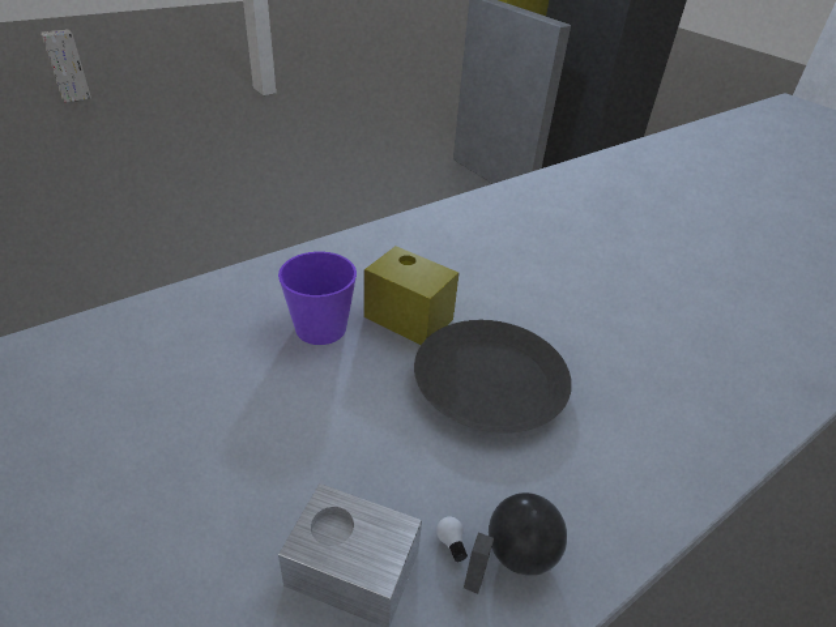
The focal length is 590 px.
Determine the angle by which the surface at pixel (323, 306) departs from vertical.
9°.
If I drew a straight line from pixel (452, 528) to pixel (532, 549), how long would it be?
7.2 cm.
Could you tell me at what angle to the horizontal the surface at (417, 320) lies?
90°.
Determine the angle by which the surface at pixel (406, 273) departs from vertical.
90°.
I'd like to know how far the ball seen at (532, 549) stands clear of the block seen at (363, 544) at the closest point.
5.6 cm.
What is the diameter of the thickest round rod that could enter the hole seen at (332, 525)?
3.4 cm.
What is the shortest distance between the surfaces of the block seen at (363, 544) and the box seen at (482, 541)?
4.5 cm.
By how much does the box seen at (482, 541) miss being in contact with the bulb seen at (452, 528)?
0.6 cm.
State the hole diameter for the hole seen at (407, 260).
2.1 cm.
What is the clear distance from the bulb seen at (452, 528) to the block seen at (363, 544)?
1.8 cm.
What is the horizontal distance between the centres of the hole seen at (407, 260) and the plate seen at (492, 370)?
16.0 cm.
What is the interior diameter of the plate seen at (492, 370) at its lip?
17.0 cm.
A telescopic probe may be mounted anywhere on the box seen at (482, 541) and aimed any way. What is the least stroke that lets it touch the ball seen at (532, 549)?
0.8 cm.
